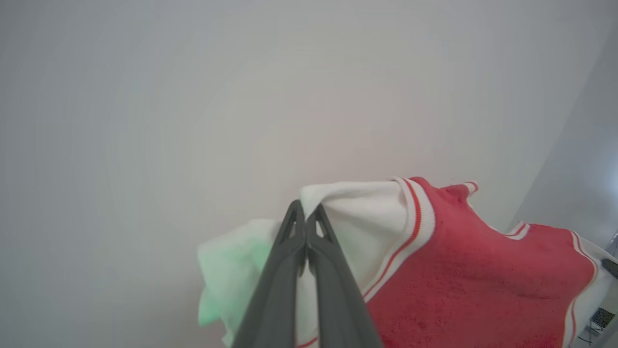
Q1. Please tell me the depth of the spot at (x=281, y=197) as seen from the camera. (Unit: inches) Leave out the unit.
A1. 9.3

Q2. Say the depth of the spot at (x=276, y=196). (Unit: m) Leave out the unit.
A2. 0.234

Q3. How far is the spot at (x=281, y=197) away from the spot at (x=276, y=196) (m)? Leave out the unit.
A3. 0.005

